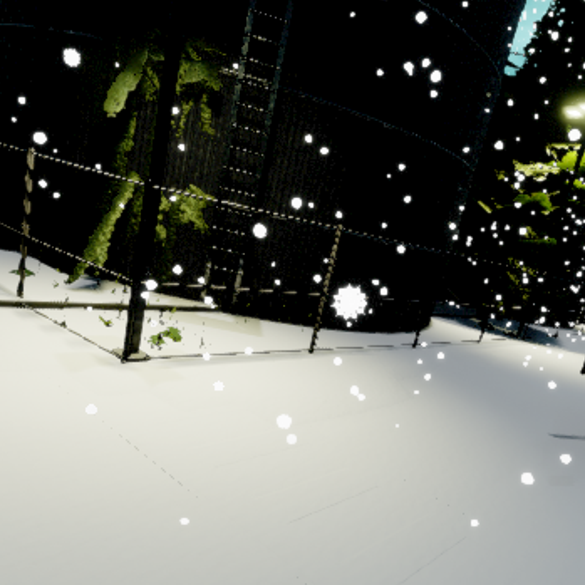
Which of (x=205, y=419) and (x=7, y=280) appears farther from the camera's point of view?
(x=7, y=280)

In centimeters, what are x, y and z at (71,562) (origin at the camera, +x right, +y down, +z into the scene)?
(-197, 243, 466)

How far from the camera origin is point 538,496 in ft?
25.8

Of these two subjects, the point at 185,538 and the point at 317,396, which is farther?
the point at 317,396

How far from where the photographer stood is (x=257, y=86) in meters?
14.3

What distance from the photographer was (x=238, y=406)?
910cm

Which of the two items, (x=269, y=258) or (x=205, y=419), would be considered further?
(x=269, y=258)

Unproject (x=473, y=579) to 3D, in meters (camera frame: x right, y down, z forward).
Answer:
(2.03, 3.22, 5.44)

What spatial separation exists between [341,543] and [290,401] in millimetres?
4043

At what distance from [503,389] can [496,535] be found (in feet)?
28.0

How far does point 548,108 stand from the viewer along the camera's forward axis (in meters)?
25.0

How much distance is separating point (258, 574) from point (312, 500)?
66.3 inches

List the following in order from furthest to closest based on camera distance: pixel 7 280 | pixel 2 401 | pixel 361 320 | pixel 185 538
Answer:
1. pixel 361 320
2. pixel 7 280
3. pixel 2 401
4. pixel 185 538

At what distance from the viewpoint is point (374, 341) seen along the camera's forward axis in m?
16.3

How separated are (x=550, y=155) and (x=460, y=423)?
19.9 meters

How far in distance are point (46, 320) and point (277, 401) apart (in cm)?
513

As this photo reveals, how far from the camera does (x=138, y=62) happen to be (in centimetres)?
1434

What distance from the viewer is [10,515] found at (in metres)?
5.16

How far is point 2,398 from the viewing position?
7.66 metres

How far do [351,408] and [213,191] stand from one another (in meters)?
7.60

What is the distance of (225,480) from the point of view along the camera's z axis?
6578 mm

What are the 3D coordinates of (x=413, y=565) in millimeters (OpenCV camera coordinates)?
(1341, 3047, 5476)

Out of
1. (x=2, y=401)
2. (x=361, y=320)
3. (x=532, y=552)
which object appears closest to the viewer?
(x=532, y=552)
